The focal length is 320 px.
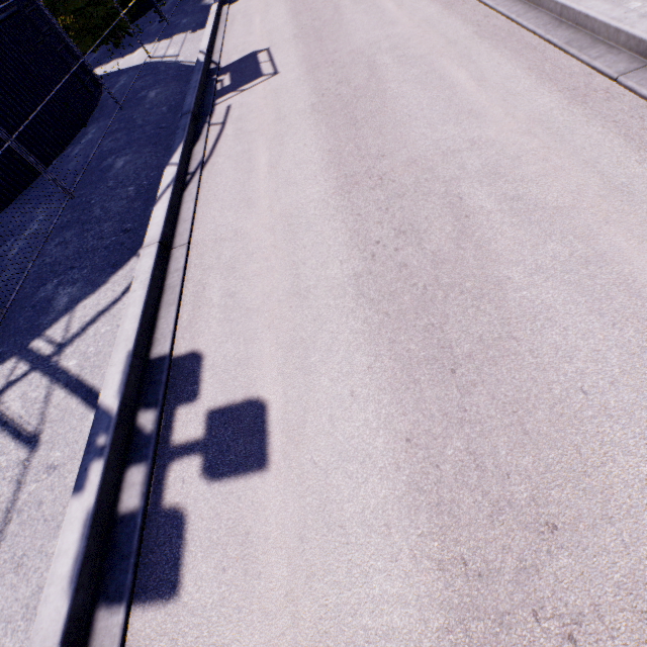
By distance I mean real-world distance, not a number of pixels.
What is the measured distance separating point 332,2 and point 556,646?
1465cm

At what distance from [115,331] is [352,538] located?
4.78 m

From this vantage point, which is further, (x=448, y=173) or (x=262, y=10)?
(x=262, y=10)

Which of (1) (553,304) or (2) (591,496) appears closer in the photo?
(2) (591,496)

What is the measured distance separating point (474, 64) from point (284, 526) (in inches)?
295

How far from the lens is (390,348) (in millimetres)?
3326

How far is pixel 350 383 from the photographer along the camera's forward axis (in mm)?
3266

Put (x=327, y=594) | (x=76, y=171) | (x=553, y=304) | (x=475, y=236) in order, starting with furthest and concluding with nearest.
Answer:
1. (x=76, y=171)
2. (x=475, y=236)
3. (x=553, y=304)
4. (x=327, y=594)

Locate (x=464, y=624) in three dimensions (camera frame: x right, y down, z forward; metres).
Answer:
(0.92, 1.97, 2.12)

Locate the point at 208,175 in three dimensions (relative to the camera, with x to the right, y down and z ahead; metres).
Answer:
(-2.38, -3.07, 6.70)

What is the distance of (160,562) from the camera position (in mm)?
2955

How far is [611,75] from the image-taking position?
4.30 metres

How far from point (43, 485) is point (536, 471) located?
5495 millimetres

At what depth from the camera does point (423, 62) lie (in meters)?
6.27

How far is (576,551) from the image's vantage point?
2.13 m

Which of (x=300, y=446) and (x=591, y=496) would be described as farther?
(x=300, y=446)

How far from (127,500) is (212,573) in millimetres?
1229

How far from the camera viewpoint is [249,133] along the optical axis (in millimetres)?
7117

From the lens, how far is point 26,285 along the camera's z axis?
6.52 metres

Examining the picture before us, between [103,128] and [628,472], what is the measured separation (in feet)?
48.0

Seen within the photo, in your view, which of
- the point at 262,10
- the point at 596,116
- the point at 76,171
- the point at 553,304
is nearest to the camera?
the point at 553,304

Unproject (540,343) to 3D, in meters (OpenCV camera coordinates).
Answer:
(1.93, 0.18, 2.88)

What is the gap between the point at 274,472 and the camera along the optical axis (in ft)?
9.99
